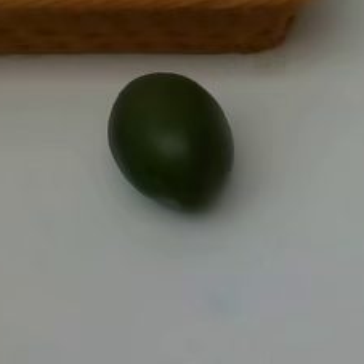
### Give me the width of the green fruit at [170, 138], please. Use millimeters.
67 mm

